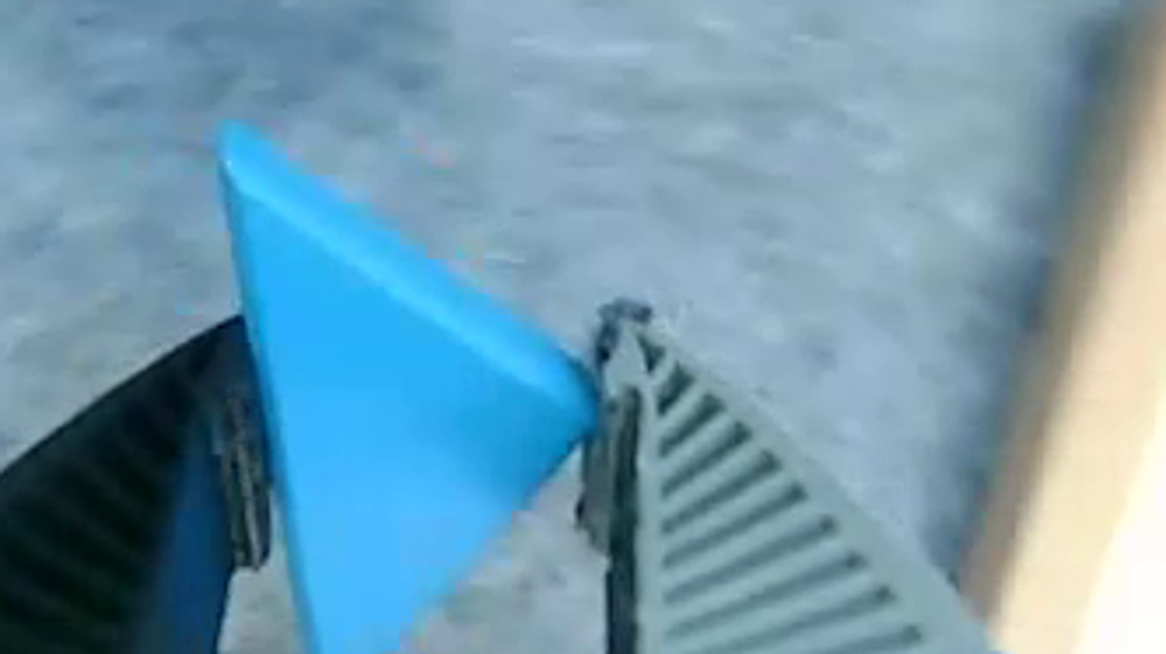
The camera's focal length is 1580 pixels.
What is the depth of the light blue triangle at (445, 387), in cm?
12.2
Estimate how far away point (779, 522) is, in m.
0.099
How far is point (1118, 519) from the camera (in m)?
0.154
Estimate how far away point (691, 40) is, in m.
0.148
